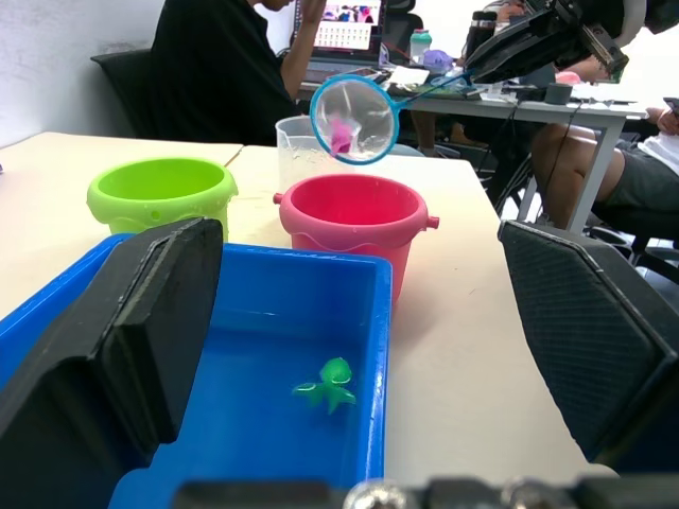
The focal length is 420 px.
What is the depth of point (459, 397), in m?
0.262
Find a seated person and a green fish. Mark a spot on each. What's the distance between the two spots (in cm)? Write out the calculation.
Seated person: at (228, 73), depth: about 90.2 cm
Green fish: at (330, 383), depth: about 23.5 cm
Difference across the image: about 52.2 cm
Depth difference = 90.2 - 23.5 = 66.7 cm
Distance = sqrt(difference across the image^2 + depth difference^2) = sqrt(52.2^2 + 66.7^2) = 84.7 cm
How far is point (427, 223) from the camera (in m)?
0.306
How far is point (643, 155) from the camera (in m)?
1.245
